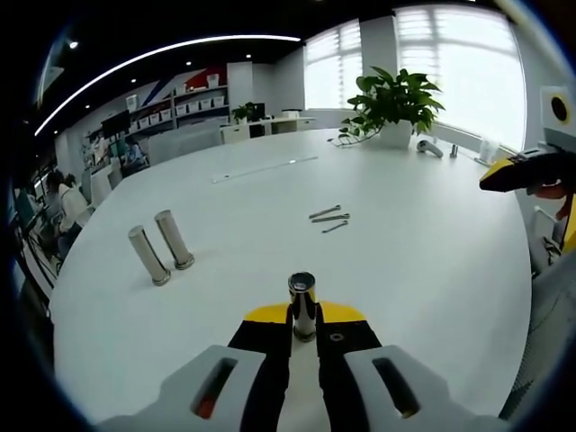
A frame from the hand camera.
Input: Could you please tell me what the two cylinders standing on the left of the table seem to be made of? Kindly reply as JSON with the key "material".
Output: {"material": "metal"}
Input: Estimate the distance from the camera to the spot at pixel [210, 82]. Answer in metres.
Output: ~3.59m
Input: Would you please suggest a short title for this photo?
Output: Gripper at work on a white table
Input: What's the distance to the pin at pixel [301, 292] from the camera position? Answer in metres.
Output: ~0.09m
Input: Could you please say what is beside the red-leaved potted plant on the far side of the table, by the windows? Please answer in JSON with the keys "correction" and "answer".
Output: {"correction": "The plant's leaves are green, not red.", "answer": "A small white and dark device is on the table to the right of the plant."}
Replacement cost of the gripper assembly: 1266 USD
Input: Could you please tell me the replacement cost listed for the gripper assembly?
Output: The listed replacement cost of the gripper assembly is 1266 USD.
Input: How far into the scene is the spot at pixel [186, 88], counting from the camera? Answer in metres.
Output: ~3.46m
